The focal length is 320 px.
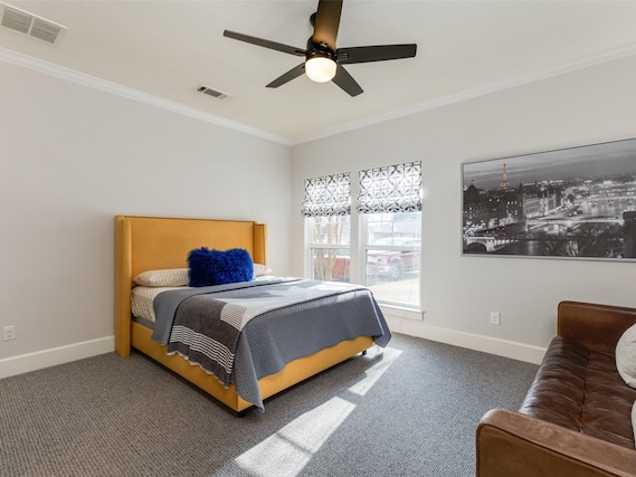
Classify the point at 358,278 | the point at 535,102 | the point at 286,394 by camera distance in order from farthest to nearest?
1. the point at 358,278
2. the point at 535,102
3. the point at 286,394

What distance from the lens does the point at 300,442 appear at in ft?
6.11

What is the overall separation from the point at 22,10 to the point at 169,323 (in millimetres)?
2338

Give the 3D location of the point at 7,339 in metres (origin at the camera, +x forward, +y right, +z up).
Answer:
(2.75, -2.54, -0.82)

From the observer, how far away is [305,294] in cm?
270

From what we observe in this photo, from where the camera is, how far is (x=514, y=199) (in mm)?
2926

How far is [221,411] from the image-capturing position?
2.18 meters

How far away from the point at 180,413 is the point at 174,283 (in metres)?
1.39

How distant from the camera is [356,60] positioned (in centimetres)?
210

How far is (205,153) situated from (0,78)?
5.83 ft

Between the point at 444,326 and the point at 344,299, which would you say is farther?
the point at 444,326

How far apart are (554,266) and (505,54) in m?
1.83

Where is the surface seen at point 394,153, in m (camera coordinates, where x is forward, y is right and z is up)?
(3.83, 0.91, 1.02)

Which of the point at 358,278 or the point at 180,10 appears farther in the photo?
the point at 358,278

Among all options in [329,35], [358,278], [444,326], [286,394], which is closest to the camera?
[329,35]

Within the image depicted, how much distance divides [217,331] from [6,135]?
7.98 ft

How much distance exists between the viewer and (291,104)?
3.62 meters

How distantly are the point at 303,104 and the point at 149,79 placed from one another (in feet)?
4.98

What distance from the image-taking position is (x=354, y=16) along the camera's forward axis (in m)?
2.15

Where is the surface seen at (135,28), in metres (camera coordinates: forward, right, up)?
(2.38, -1.31, 1.51)

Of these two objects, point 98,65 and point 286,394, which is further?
point 98,65

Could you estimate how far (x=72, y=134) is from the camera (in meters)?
3.04

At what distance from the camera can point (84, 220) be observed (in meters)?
3.12
